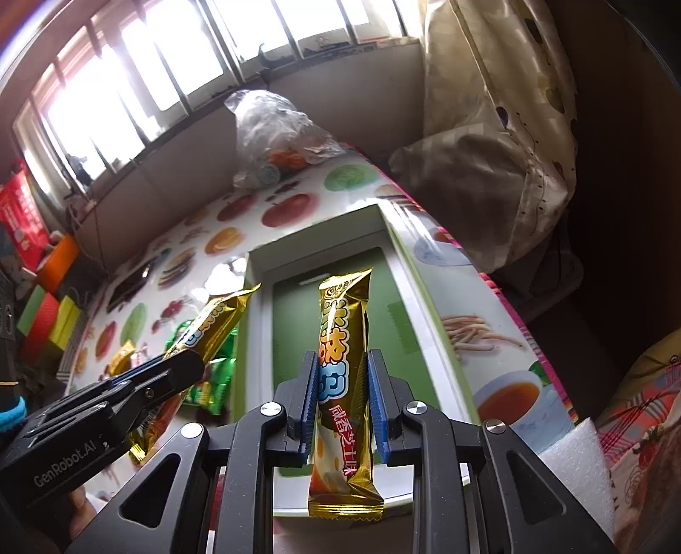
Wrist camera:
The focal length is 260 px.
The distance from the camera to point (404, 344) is 18 cm.
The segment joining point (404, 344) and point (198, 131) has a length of 62 cm.
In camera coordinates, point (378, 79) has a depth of 47 cm.
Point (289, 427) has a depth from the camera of 7 cm.
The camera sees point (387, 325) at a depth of 20 cm.
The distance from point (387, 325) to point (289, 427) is 14 cm.
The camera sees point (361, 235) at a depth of 27 cm.
